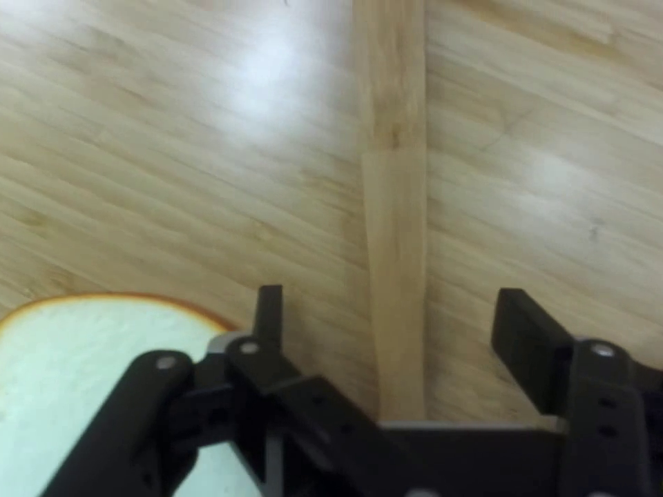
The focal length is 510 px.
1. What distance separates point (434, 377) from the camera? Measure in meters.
approximately 0.181 m
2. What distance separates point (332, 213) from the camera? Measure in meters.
approximately 0.179 m
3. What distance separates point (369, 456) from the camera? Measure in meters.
approximately 0.078 m
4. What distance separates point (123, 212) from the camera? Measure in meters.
approximately 0.183 m
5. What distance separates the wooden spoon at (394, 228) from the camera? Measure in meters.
approximately 0.175 m
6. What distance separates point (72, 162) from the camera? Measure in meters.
approximately 0.183 m
